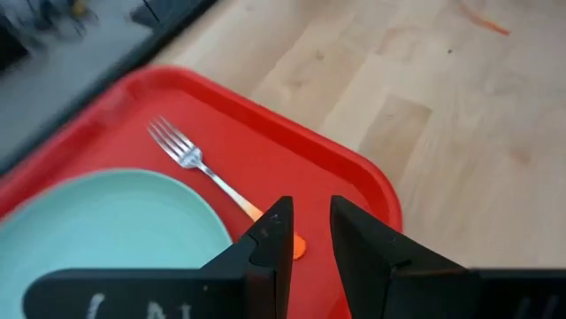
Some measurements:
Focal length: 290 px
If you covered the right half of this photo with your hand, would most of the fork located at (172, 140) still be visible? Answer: Yes
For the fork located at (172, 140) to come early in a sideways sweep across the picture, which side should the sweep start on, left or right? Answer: Left
